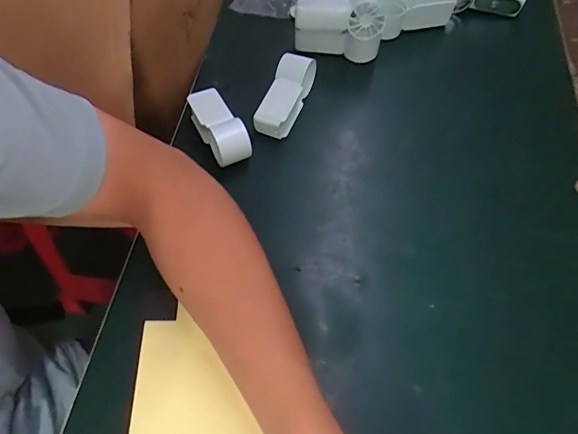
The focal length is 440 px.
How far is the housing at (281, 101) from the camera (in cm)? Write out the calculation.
Edges: (303, 56), (266, 135)
Physical size ≈ 8.8 cm
Size in the image = sqrt((303 - 266)^2 + (135 - 56)^2) = 87 px
Depth = focal length * physical size / size in the image = 440 * 8.8 / 87 = 44.5 cm
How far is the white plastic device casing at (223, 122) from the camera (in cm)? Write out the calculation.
Edges: (197, 91), (241, 160)
Physical size ≈ 8.3 cm
Size in the image = sqrt((241 - 197)^2 + (160 - 91)^2) = 82 px
Depth = focal length * physical size / size in the image = 440 * 8.3 / 82 = 44.5 cm
